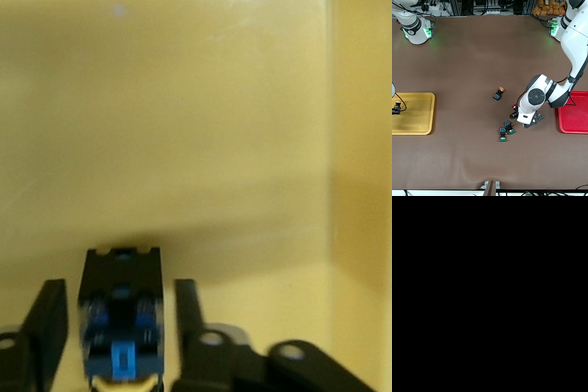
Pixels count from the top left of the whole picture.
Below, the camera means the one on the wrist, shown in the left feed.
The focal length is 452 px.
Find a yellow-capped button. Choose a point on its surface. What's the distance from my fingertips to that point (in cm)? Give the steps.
Where the fingertips would meet: pixel (119, 307), depth: about 16.4 cm
Yellow-capped button: pixel (120, 310), depth: about 15.0 cm
Ahead = object depth - fingertip depth = 15.0 - 16.4 = -1.4 cm
Right of the fingertips: about 0.1 cm
Down from the fingertips: about -0.4 cm
Distance = sqrt(ahead^2 + right^2 + down^2) = sqrt((-1.4)^2 + 0.1^2 + (-0.4)^2) = 1.5 cm
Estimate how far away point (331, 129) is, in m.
0.164
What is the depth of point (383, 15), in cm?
13.5
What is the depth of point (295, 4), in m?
0.152
